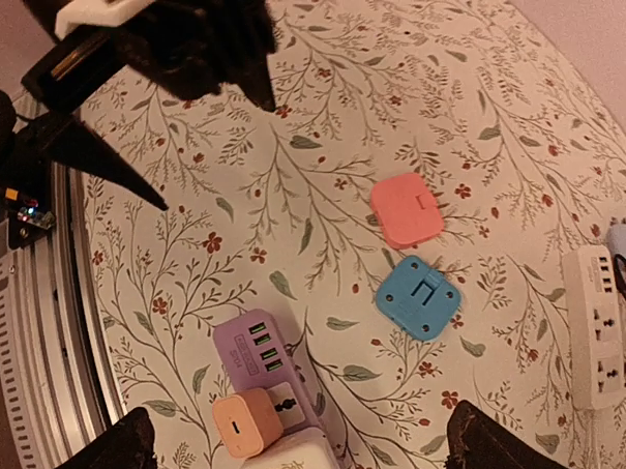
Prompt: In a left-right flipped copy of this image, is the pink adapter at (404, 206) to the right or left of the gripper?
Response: Left.

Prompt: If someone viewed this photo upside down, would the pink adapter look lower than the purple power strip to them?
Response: Yes.

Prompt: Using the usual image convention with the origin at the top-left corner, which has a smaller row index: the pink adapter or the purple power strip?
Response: The pink adapter.

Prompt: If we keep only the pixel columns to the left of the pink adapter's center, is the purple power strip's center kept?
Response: Yes.

